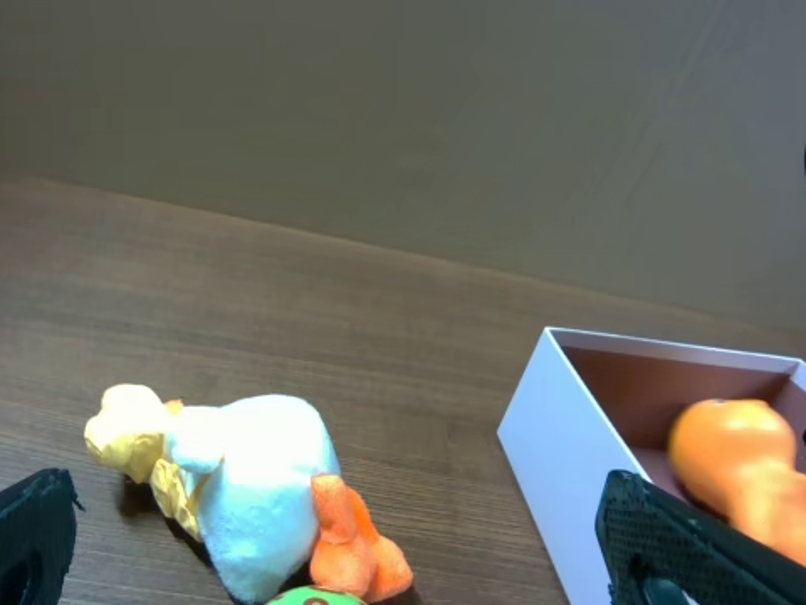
After a horizontal flip of the picture, would the orange elephant toy at [360, 565] sit further to the right or left than the orange duck toy at [800, 513]?
Right
Which side edge, right or left, could the orange duck toy at [800, 513] reach with the shorter sideways trip?
Right
